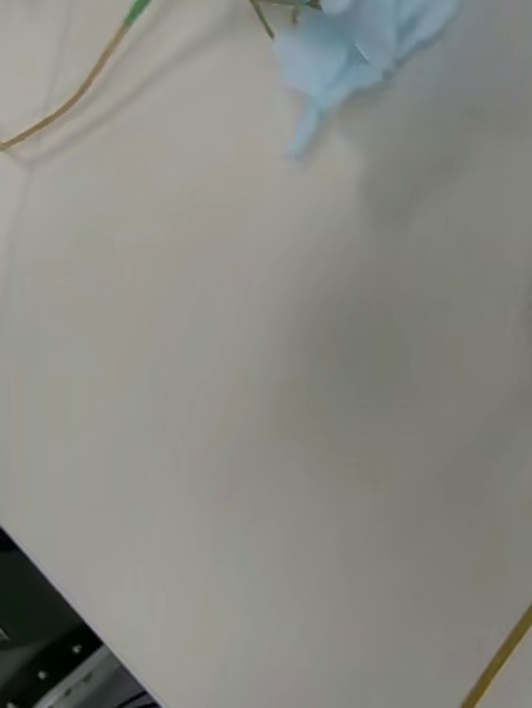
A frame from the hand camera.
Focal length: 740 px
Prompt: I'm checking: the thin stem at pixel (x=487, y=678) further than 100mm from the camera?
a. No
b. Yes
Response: b.

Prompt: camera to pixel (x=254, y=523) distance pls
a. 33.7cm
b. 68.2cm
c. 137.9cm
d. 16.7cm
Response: a.

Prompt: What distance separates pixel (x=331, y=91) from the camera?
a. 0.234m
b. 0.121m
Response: a.

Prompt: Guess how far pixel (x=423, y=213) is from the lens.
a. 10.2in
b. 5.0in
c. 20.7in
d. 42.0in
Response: a.

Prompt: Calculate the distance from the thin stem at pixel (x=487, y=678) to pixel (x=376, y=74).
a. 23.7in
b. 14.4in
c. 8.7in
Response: c.

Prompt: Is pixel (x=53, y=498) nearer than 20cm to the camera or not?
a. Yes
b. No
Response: b.

